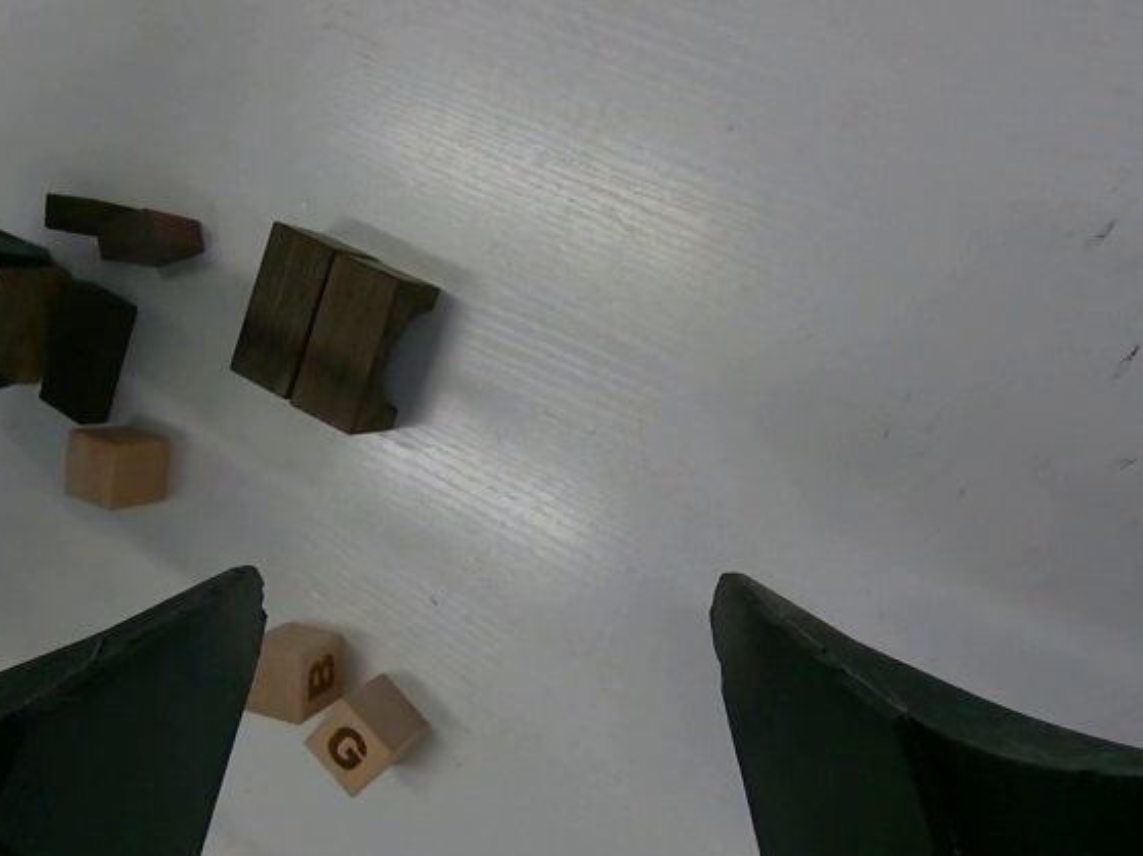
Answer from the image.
Prompt: For the brown block @ <371, 725>, is its width over 8 centimetres? (Y/N)
Response: N

Prompt: What is the distance between the camera and the brown block @ <371, 725>?
Response: 31.0 centimetres

Prompt: Depth to the tan cube @ <117, 465>, please.
Response: 34.1 centimetres

